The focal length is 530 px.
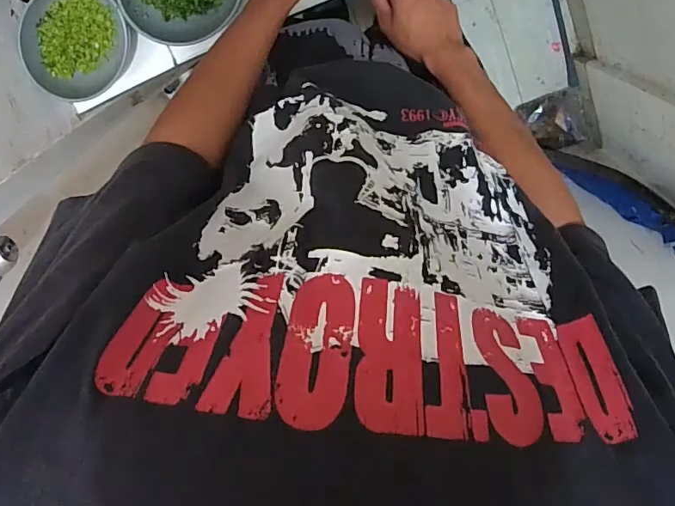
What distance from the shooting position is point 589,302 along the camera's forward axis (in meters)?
0.303

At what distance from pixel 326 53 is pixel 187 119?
0.636 feet

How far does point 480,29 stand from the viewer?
1412 millimetres

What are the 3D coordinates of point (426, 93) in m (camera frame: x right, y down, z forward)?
(0.077, -0.131, 0.425)

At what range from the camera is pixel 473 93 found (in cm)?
49.7

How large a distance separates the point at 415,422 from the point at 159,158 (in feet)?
0.932

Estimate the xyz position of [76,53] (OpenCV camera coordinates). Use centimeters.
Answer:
(-35.1, -26.3, 61.5)

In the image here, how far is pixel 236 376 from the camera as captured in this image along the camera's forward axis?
0.228m

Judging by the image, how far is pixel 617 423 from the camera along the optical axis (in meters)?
0.236

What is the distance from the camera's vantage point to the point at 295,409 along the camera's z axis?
0.722 feet

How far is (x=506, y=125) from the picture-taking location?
0.486 metres

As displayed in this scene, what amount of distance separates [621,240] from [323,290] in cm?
107.4

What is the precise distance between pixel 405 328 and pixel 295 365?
0.057 m

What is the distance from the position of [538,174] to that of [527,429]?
0.286 metres

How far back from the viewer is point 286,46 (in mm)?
548

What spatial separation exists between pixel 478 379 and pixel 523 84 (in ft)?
4.720

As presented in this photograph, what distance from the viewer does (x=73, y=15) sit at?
585 millimetres

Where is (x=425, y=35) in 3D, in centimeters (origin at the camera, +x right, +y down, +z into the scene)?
(9.9, -23.2, 53.4)
